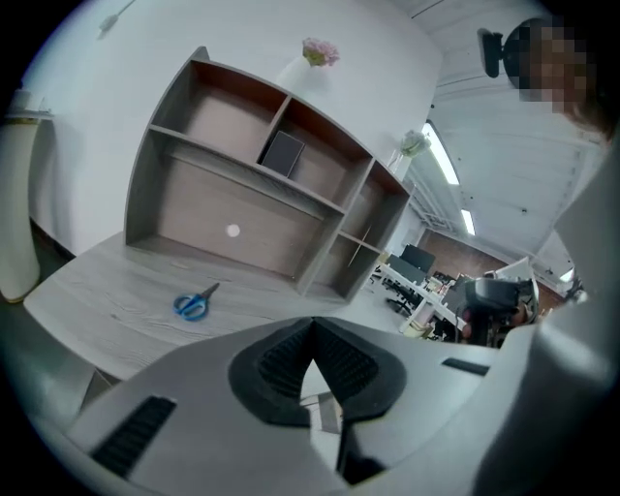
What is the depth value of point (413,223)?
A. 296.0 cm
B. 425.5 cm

B

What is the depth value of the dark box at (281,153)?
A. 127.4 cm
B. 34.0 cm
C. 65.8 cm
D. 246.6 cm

B

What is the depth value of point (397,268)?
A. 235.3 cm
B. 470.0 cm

A

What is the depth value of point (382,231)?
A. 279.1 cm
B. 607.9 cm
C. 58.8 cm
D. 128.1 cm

C

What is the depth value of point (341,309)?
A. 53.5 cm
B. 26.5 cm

A

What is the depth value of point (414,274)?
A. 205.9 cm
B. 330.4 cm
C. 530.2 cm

A

